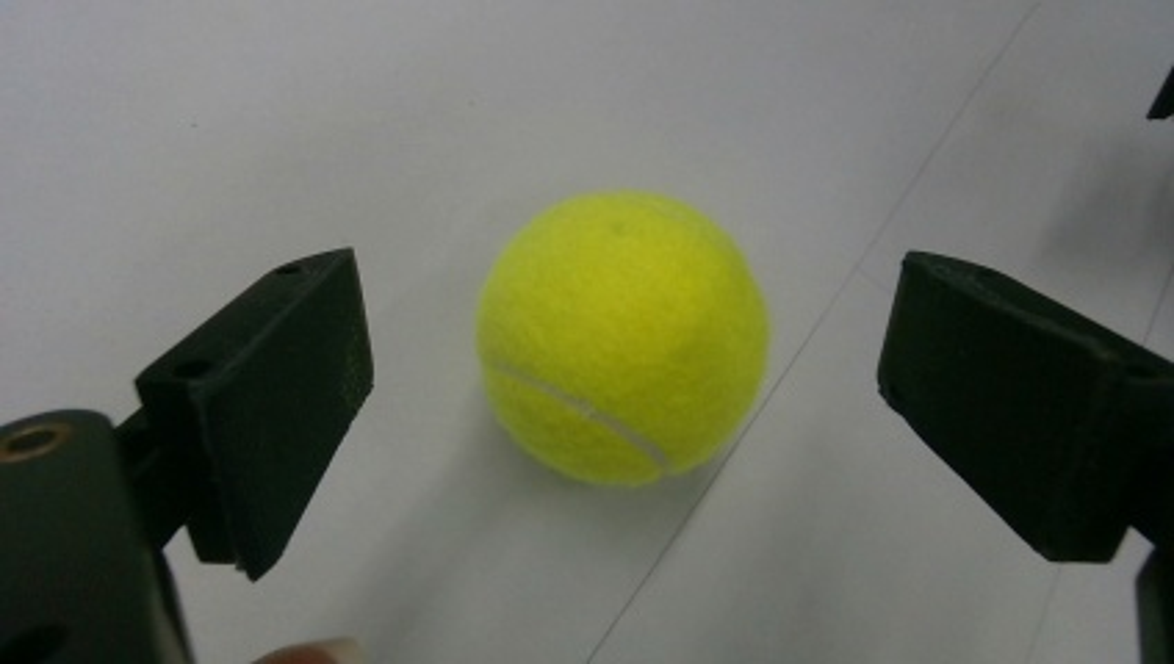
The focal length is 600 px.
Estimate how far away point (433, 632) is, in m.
0.14
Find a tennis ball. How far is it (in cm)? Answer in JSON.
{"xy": [621, 316], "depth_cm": 11.1}
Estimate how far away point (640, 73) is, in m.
0.22
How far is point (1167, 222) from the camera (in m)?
0.23
